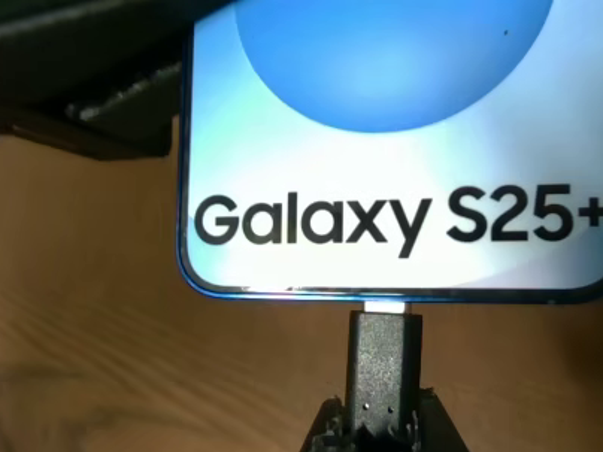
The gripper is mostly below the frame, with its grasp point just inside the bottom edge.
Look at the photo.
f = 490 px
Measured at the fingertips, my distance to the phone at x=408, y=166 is 0.054m.
